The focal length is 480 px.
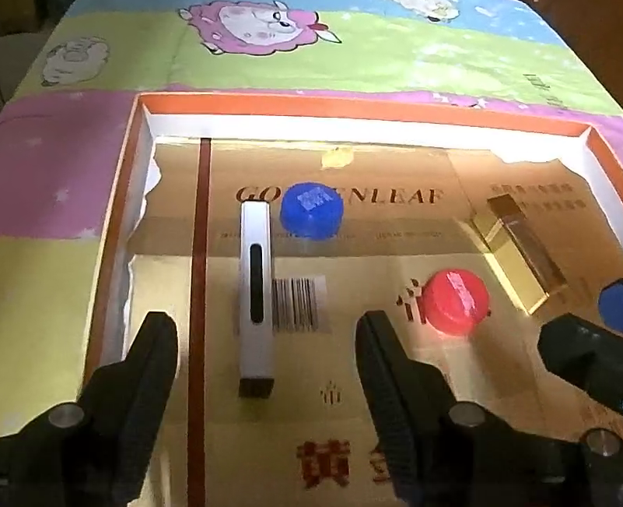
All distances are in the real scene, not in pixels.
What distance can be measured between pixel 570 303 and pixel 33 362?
0.256 metres

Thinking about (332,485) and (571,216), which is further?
(571,216)

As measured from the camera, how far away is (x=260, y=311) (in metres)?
0.172

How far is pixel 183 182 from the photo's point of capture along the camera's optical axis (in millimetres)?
240

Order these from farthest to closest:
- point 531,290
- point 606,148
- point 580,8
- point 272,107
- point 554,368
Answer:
point 580,8
point 606,148
point 272,107
point 531,290
point 554,368

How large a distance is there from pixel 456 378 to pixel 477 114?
0.527 feet

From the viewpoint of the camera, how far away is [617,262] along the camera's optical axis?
0.814 ft

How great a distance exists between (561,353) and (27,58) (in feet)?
5.675

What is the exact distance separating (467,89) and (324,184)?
172 mm

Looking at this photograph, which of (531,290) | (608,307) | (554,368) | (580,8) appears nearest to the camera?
(554,368)

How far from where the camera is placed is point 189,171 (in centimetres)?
24.5

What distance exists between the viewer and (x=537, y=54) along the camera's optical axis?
1.388 feet

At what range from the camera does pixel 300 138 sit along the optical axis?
26.7cm

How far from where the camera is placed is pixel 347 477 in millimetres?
167

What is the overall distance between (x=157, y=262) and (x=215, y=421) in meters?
0.077

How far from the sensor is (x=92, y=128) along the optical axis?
0.841ft

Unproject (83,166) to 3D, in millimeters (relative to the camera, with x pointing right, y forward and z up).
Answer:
(-125, 238, 46)

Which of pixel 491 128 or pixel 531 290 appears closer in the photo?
pixel 531 290

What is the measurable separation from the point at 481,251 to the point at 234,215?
12.6 cm

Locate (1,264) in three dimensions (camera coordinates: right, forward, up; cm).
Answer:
(-14.5, 19.2, -0.9)

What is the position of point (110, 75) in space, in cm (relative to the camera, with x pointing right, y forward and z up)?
(-13.9, 29.4, 12.2)

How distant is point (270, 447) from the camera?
0.169m
